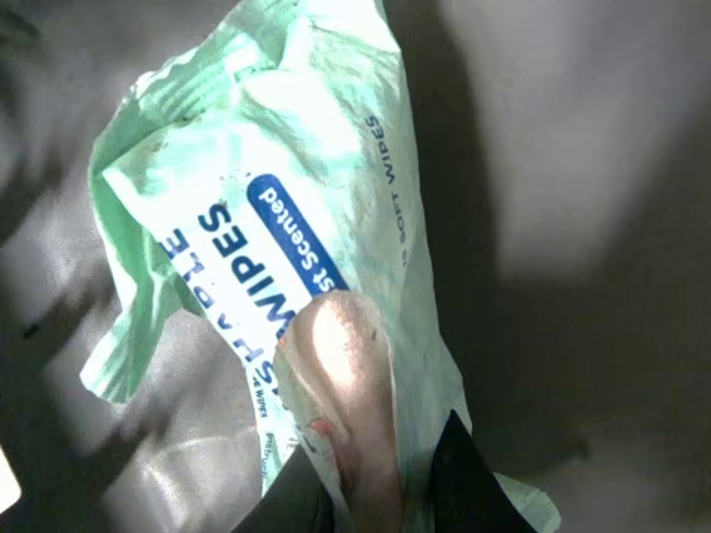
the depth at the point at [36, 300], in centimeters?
12.3
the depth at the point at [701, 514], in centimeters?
10.2
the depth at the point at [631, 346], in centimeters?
9.8
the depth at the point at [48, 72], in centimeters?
11.3
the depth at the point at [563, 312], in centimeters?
9.9
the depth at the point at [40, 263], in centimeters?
12.1
